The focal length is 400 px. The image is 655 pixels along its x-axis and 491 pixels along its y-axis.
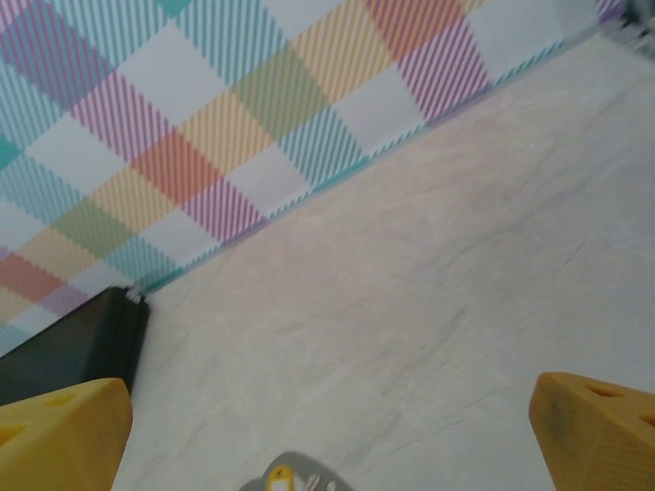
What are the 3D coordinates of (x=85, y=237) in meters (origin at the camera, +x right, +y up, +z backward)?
(-0.359, 0.014, -0.605)

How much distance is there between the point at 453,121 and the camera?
468mm

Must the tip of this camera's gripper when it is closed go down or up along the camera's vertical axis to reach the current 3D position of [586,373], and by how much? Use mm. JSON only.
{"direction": "down", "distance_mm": 45}

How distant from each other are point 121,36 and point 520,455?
522 millimetres

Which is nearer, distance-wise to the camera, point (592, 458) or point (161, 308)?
point (592, 458)

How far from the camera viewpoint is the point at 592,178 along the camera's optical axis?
0.33m

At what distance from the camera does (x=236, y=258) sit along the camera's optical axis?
55.9cm

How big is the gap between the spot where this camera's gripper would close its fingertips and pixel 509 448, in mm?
216

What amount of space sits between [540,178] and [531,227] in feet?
0.18

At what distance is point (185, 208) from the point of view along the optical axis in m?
0.58

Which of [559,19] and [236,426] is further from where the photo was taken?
[559,19]

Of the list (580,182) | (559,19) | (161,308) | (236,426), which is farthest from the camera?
(161,308)

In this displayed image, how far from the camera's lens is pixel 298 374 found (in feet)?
1.24

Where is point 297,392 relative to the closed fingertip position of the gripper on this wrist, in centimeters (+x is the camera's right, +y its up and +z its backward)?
(-2.5, -9.8, -27.6)

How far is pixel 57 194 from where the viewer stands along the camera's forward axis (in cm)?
55.1

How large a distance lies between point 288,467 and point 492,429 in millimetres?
166

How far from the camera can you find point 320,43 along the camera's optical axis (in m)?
0.45

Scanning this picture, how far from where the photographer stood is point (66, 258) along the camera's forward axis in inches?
24.74

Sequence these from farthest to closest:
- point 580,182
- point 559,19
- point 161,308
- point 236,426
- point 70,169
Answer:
point 161,308 > point 70,169 > point 559,19 > point 236,426 > point 580,182

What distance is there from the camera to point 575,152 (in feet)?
1.15

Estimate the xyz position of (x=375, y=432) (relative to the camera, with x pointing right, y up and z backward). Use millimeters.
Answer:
(40, -142, -306)

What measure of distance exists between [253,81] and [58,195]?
1.050 ft

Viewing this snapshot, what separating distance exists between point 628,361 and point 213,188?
1.613ft

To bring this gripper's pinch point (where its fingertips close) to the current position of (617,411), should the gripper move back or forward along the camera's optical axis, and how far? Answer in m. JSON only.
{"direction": "back", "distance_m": 0.024}

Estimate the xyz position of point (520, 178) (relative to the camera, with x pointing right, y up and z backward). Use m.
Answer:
(0.182, 0.063, -0.368)

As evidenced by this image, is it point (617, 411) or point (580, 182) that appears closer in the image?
point (617, 411)

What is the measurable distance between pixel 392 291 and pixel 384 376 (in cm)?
8.2
